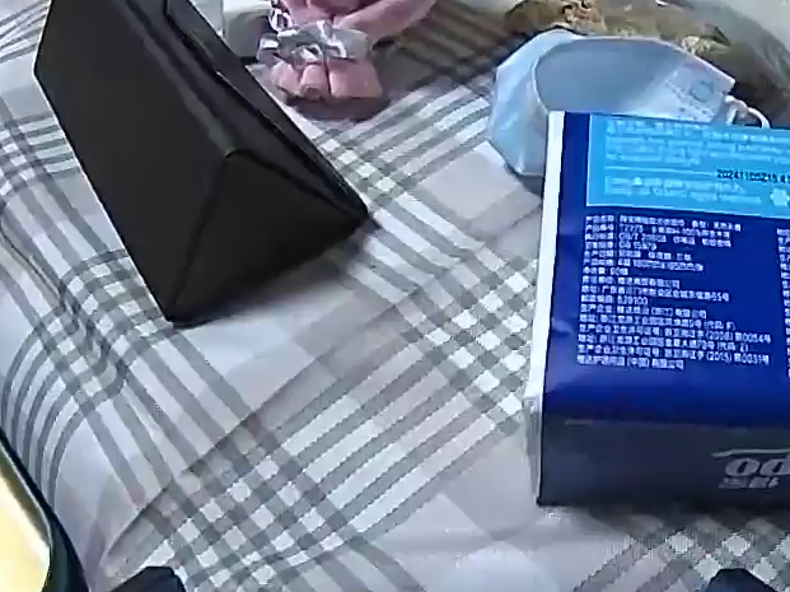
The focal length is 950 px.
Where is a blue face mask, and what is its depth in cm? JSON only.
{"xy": [559, 70], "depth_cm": 27.4}
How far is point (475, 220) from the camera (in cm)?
30.7
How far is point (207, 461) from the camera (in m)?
0.267
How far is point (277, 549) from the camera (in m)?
0.257
